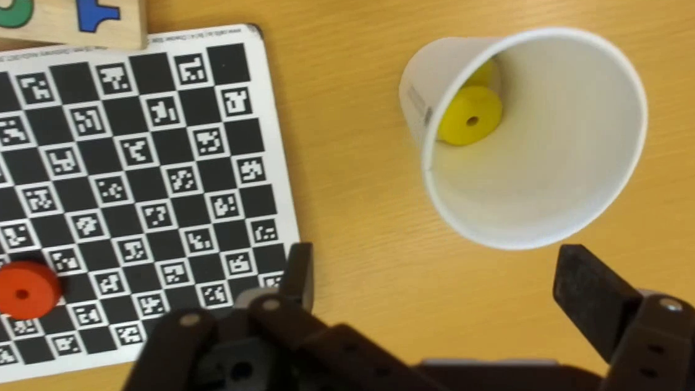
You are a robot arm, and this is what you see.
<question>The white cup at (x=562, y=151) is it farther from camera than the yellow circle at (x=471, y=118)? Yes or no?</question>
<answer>No.</answer>
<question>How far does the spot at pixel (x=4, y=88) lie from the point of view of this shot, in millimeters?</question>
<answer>234</answer>
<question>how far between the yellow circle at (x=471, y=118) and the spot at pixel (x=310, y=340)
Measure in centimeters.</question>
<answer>20.2</answer>
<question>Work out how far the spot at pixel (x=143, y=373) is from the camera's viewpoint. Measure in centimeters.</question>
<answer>9.0</answer>
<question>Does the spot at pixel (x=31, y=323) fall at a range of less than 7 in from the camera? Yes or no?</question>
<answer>No.</answer>
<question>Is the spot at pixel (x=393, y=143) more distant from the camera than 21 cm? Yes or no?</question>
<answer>Yes.</answer>
